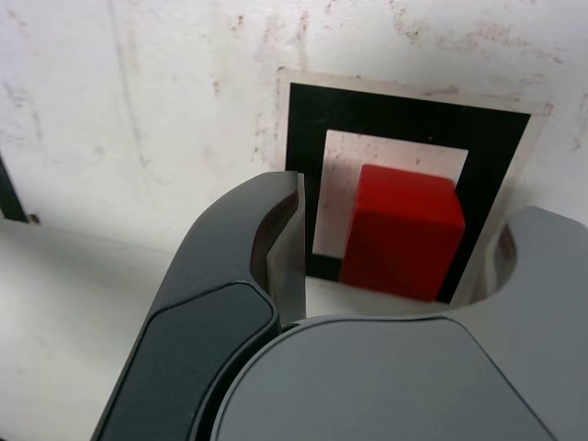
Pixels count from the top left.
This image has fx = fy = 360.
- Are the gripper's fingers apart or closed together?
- Apart
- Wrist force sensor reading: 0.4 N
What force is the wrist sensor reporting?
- The wrist sensor is reporting a force of 0.4 N.
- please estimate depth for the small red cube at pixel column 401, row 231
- 13.4 centimetres
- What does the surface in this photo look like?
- It is a scuffed white surface with a black square outline on it.
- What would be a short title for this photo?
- Gripper reaching for a red cube
